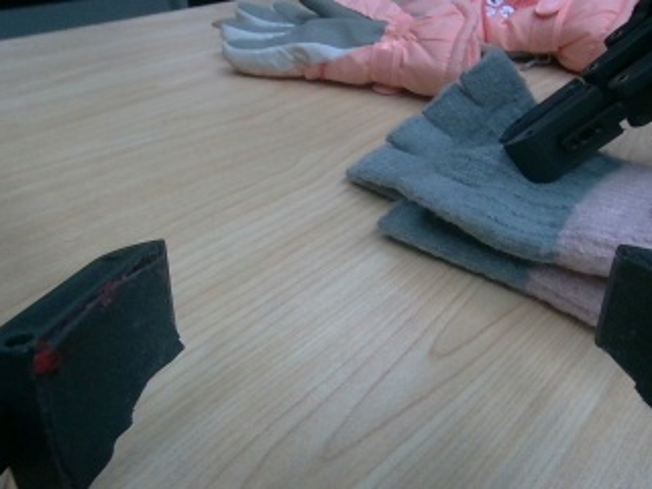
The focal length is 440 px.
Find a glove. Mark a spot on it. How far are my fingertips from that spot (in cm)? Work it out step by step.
Where the fingertips would meet: at (381, 274), depth ≈ 11.4 cm
Glove: at (351, 41), depth ≈ 31.1 cm
Ahead = object depth − fingertip depth = 31.1 − 11.4 = 19.7 cm
Right of the fingertips ≈ -0.5 cm
Down from the fingertips ≈ -15.1 cm
Distance = √(ahead² + right² + down²) = √(19.7² + (-0.5)² + (-15.1)²) = 24.8 cm
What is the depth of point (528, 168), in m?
0.19
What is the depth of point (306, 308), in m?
0.17
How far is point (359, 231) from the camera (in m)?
0.20
